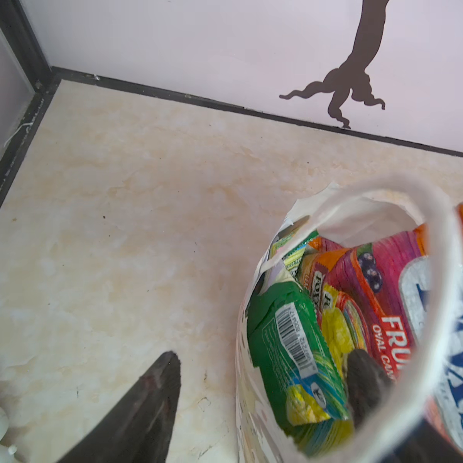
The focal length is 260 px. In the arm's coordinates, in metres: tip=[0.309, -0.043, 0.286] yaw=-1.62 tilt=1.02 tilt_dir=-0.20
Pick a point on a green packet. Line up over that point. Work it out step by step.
Green packet: at (291, 357)
Going straight down, the gripper lands at: (208, 380)
Error right in the picture ≈ 0.031 m
Error up in the picture ≈ 0.008 m
Picture right, in the arm's axes = (cos(yaw), sin(yaw)) = (cos(-1.62), sin(-1.62)) = (-0.049, -0.999)
Picture up, in the arm's axes = (-sin(yaw), cos(yaw)) = (0.999, -0.049)
Move = error right × picture right + error up × picture up = 0.031 × (-0.049, -0.999) + 0.008 × (0.999, -0.049) = (0.006, -0.031) m
Target = tip + move = (0.309, -0.043) + (0.006, -0.031) = (0.315, -0.074) m
Length of the move = √(0.006² + (-0.031)²) = 0.032 m
Lined up already (within 0.02 m)? 0.032 ≥ 0.02, so no
